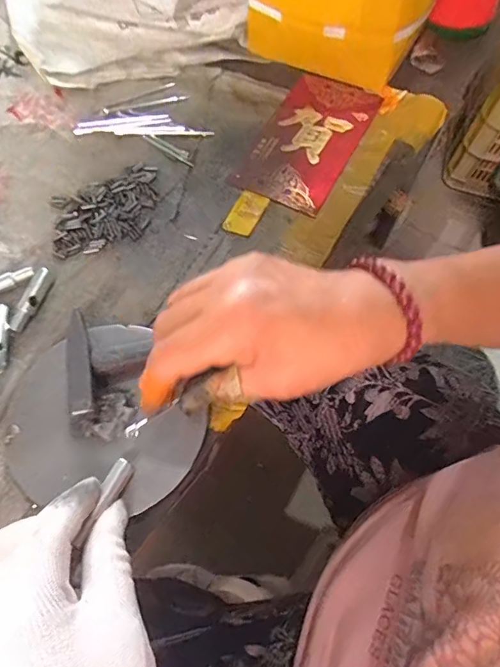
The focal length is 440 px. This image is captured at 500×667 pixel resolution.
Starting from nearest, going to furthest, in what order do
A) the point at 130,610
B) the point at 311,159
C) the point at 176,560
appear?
the point at 130,610
the point at 311,159
the point at 176,560

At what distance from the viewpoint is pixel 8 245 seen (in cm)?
35.9

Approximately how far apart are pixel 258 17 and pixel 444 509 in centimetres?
47.3

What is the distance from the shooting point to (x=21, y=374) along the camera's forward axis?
30.5 centimetres

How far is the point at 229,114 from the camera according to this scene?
0.43m

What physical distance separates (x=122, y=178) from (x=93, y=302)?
0.415 ft

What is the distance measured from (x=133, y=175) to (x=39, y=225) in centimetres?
9.1

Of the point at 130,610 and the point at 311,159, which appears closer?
the point at 130,610

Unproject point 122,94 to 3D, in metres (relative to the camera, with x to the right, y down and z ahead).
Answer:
(-0.128, -0.239, 0.443)

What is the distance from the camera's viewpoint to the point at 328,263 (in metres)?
0.36

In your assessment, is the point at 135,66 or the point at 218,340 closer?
the point at 218,340

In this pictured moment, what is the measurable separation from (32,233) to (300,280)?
0.25 m

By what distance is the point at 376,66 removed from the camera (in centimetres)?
42.9

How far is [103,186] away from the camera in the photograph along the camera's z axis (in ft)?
1.25

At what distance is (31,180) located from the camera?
389 mm

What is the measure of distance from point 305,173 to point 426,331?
204 millimetres

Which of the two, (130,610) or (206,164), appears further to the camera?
(206,164)

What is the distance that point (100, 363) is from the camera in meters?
0.29

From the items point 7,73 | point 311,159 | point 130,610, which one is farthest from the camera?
point 7,73

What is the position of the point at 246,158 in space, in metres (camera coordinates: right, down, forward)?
(-0.003, -0.160, 0.405)

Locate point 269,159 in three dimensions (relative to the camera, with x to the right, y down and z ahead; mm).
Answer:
(18, -158, 402)

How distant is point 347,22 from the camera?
39.4 cm

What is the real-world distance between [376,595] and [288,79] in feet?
1.59
